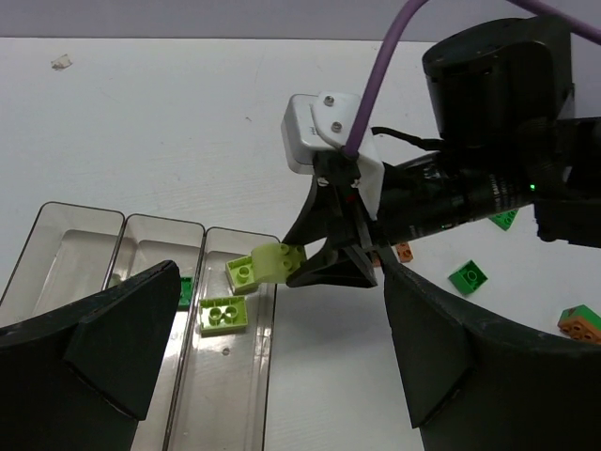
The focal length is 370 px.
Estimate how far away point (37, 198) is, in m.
0.414
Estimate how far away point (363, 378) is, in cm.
40.4
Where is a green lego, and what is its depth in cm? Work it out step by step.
Position in the image: (223, 315)
Endpoints: (200, 317), (246, 313)
Size in the image = √((246 - 200)² + (317 - 313)²) = 46 px
Actual size ≈ 4.7 cm
Depth = focal length · actual size / size in the image = 370 · 4.7 / 46 = 37.8 cm
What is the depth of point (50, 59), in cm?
50.0
